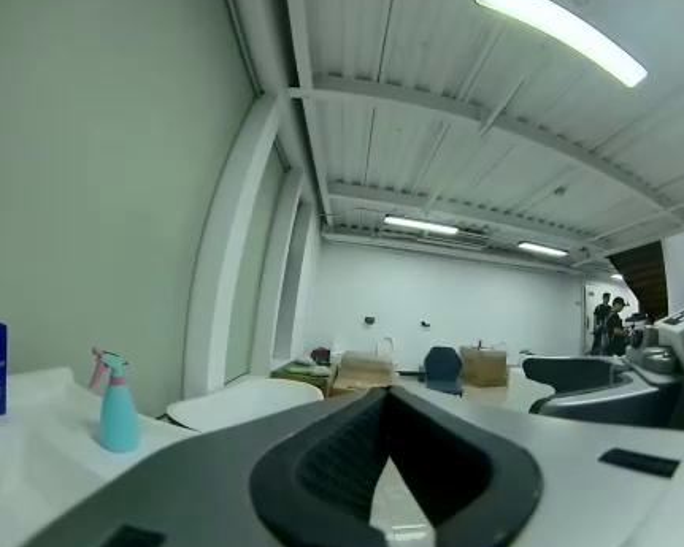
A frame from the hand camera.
nearer the camera, the surface at <449, 328> or the surface at <429, 382>: surface at <429, 382>
Distance (the surface at <397, 252>, the surface at <545, 275>) (metres): 3.3
the surface at <286, 94> distance to camera (metres): 1.6
